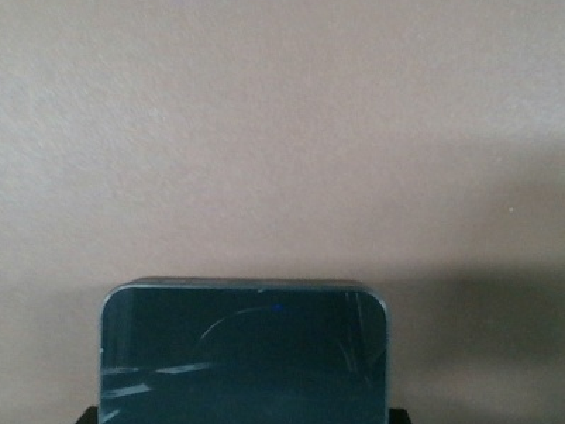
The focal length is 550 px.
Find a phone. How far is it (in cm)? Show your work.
Pixel: (244, 399)
Edge pixels: (100, 423), (386, 423)
Apparent size = 386 − 100 = 286 px
Physical size ≈ 7.1 cm
Depth = focal length × physical size ÷ apparent size = 550 × 7.1 ÷ 286 = 13.7 cm
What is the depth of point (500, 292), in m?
0.175
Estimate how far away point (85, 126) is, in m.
0.169
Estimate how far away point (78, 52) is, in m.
0.168
